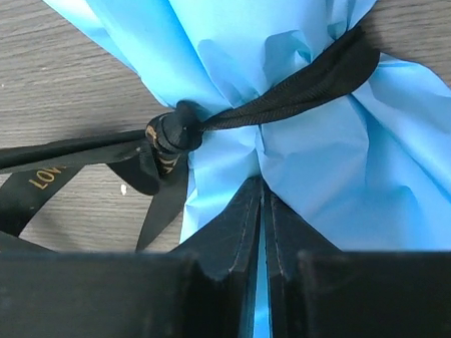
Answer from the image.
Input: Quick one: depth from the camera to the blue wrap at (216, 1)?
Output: Somewhere near 10.9 cm.
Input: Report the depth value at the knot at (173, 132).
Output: Its depth is about 11.8 cm.
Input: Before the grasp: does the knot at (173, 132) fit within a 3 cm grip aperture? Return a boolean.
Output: true
